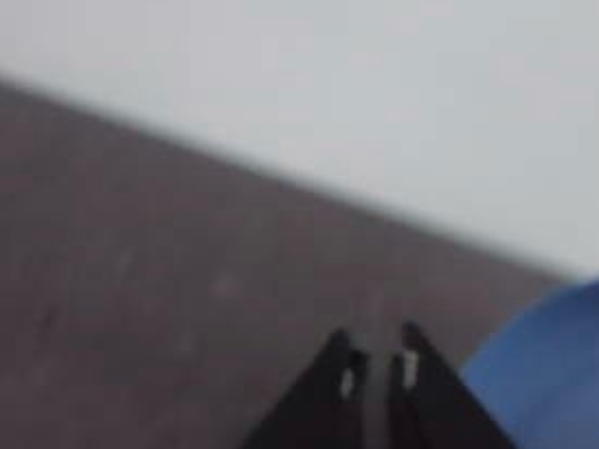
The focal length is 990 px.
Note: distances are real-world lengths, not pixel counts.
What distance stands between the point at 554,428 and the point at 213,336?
221mm

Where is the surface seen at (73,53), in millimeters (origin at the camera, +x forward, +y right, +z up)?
(789, -177, 135)

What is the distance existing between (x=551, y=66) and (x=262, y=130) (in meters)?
0.24

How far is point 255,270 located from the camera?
0.70 m

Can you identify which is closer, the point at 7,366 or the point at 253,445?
the point at 253,445

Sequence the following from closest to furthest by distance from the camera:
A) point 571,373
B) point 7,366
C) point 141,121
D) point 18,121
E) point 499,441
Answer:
point 499,441
point 571,373
point 7,366
point 18,121
point 141,121

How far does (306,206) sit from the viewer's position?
80.4 centimetres

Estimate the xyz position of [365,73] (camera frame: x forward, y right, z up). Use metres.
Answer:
(0.784, 0.052, 0.120)

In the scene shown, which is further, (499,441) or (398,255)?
(398,255)

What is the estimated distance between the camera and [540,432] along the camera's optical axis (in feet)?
1.60

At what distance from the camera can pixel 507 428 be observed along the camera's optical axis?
506mm

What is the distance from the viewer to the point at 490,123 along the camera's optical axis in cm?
80.0

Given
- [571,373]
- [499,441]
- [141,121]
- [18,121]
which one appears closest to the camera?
[499,441]

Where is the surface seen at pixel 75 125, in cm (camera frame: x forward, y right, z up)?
(77.9, -17.2, 7.7)

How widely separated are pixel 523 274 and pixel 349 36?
0.837 ft

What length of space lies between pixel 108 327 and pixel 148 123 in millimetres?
268

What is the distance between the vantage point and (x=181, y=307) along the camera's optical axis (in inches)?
24.79

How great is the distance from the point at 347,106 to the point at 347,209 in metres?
0.09

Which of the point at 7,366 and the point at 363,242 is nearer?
the point at 7,366

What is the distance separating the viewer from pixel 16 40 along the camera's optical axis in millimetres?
786

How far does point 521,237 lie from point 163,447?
0.43m

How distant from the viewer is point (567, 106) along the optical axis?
789 mm

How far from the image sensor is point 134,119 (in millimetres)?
816
